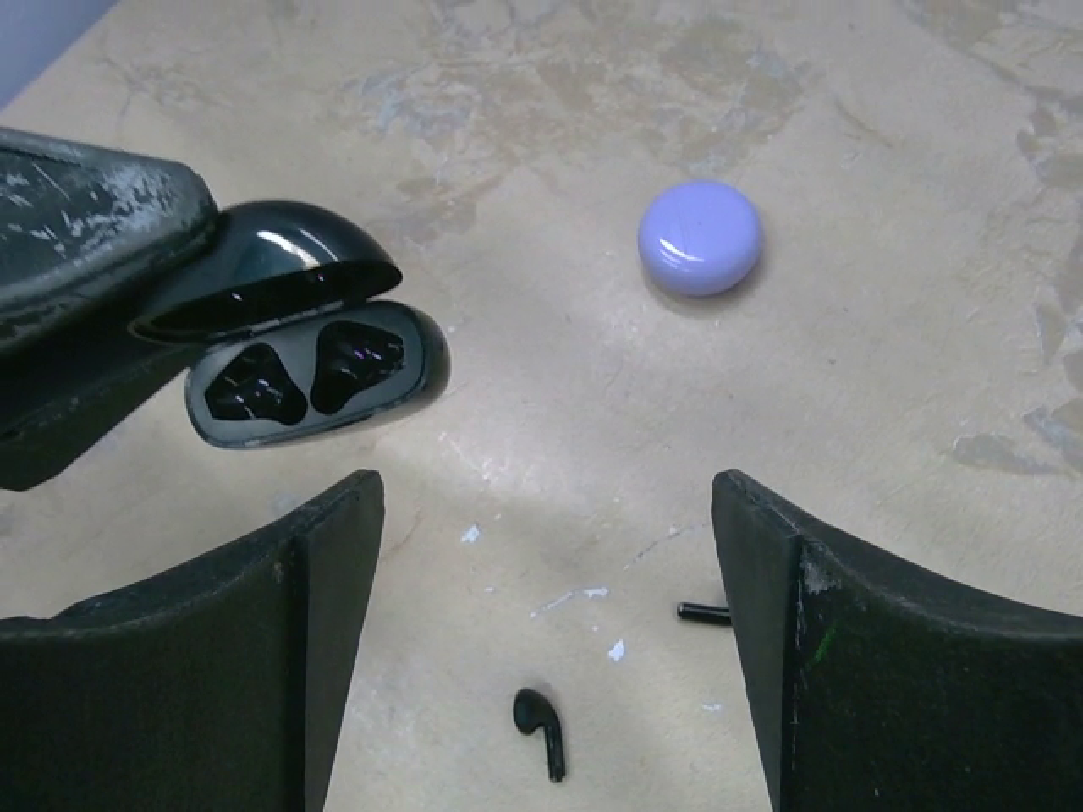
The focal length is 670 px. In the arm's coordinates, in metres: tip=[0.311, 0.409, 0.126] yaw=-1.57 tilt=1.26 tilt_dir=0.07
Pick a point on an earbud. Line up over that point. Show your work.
Earbud: pixel (532, 711)
Going straight down, the gripper lands at: (608, 559)
Offset right in the image ≈ -0.028 m
Offset up in the image ≈ -0.053 m
Image right, in the arm's axes = (cos(yaw), sin(yaw)) = (cos(-1.57), sin(-1.57)) = (0.001, -1.000)
Image up, in the arm's axes = (-sin(yaw), cos(yaw)) = (1.000, 0.001)
Move = offset right × image right + offset up × image up = -0.028 × (0.001, -1.000) + (-0.053) × (1.000, 0.001) = (-0.053, 0.028) m
New position = tip + move = (0.311, 0.409) + (-0.053, 0.028) = (0.258, 0.437) m
Length of the move = √((-0.053)² + 0.028²) = 0.060 m
Already lined up (within 0.02 m)? 0.060 ≥ 0.02, so no
